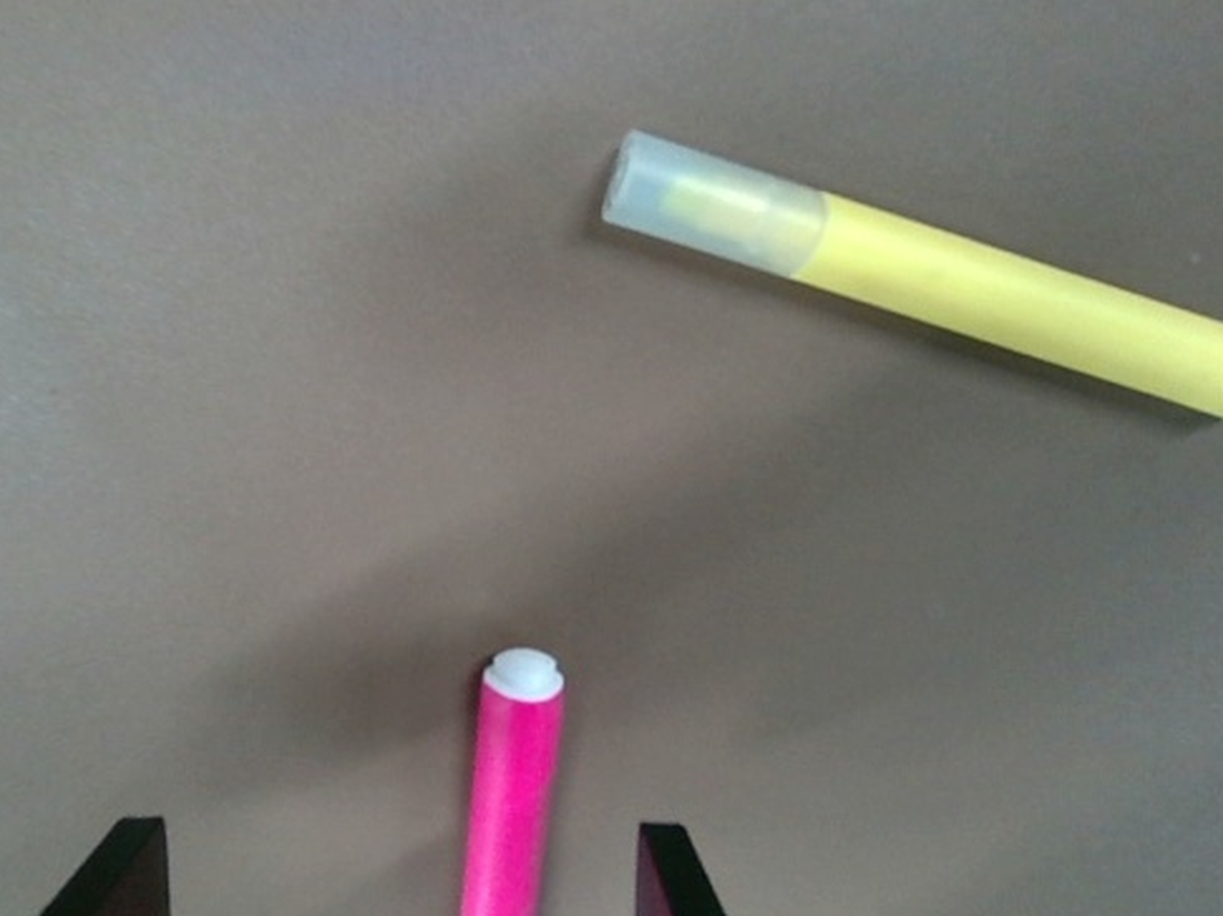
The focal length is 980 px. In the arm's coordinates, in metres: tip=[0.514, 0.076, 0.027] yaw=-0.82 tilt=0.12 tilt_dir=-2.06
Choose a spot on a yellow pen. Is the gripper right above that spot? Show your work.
Yellow pen: pixel (705, 202)
Spot straight below the gripper: (412, 766)
Gap right in the image: about 0.051 m
Gap up in the image: about 0.108 m
Image right, in the arm's axes = (cos(yaw), sin(yaw)) = (cos(-0.82), sin(-0.82)) = (0.682, -0.731)
Image up, in the arm's axes = (-sin(yaw), cos(yaw)) = (0.731, 0.682)
Move = gap right * image right + gap up * image up = 0.051 * (0.682, -0.731) + 0.108 * (0.731, 0.682) = (0.114, 0.036) m
Target = tip + move = (0.514, 0.076) + (0.114, 0.036) = (0.628, 0.112) m
Distance to move = sqrt(0.114^2 + 0.036^2) = 0.120 m
Lined up (within 0.02 m)? 0.120 >= 0.02, so no
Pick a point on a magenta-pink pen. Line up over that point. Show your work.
Magenta-pink pen: pixel (522, 685)
Spot straight below the gripper: (412, 766)
Gap right in the image: about 0.021 m
Gap up in the image: about 0.021 m
Image right, in the arm's axes = (cos(yaw), sin(yaw)) = (cos(-0.82), sin(-0.82)) = (0.682, -0.731)
Image up, in the arm's axes = (-sin(yaw), cos(yaw)) = (0.731, 0.682)
Move = gap right * image right + gap up * image up = 0.021 * (0.682, -0.731) + 0.021 * (0.731, 0.682) = (0.030, -0.001) m
Target = tip + move = (0.514, 0.076) + (0.030, -0.001) = (0.544, 0.075) m
Distance to move = sqrt(0.030^2 + (-0.001)^2) = 0.030 m
Lined up before the move (within 0.02 m)? 0.030 >= 0.02, so no
